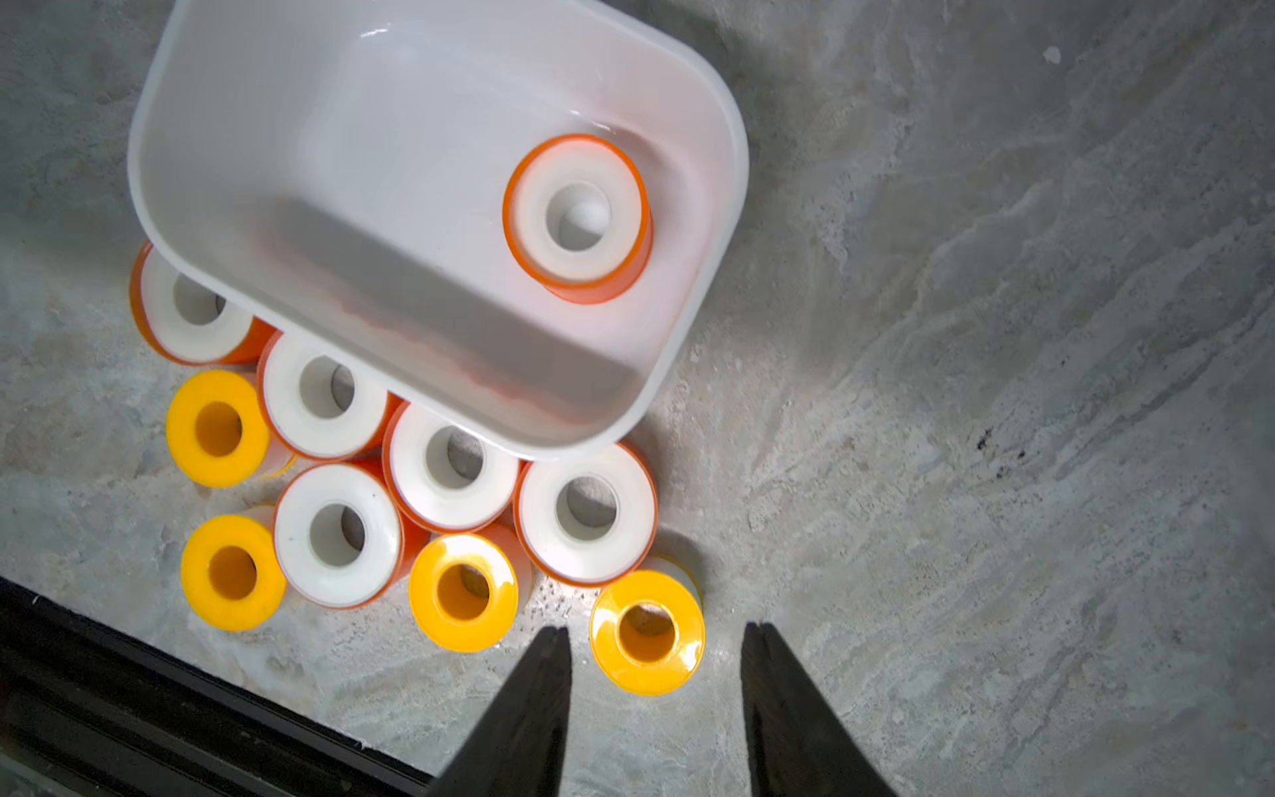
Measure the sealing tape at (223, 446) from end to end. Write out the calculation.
True span ≈ 5.7 cm
Opposite edges: (189, 379), (246, 479)
Span in pixels = sqrt((246 - 189)^2 + (479 - 379)^2) = 115 px
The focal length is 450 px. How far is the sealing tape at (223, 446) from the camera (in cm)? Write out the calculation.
Depth = focal length * true span / span in pixels = 450 * 5.7 / 115 = 22.3 cm
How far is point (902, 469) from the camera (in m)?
0.232
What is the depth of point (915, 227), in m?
0.228
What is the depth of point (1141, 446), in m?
0.231
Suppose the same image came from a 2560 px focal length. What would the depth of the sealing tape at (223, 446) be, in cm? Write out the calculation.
Depth = focal length * true span / span in pixels = 2560 * 5.7 / 115 = 126.9 cm
